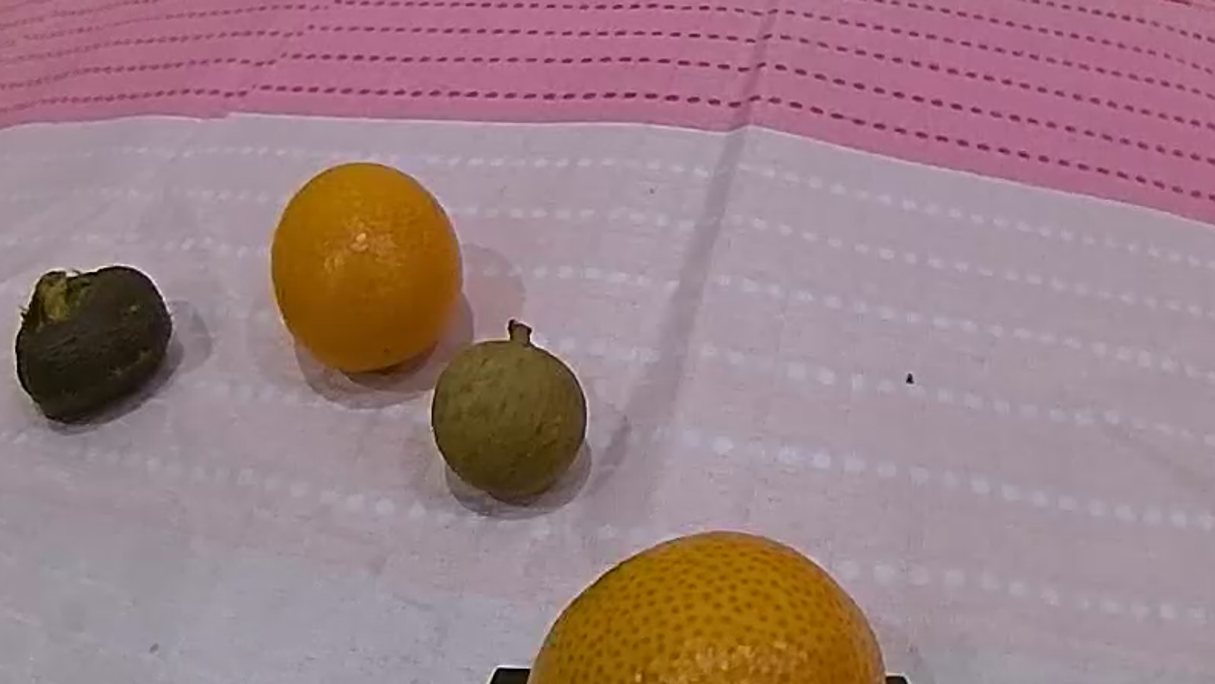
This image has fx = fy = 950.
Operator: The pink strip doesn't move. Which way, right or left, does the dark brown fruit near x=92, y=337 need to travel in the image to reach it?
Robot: right
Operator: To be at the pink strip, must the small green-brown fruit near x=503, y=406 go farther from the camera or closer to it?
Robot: farther
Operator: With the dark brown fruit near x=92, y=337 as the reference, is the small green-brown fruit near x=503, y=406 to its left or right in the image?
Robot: right
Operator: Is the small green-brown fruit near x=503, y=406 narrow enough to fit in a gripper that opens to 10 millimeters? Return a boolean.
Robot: false
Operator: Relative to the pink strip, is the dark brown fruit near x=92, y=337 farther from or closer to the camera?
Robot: closer
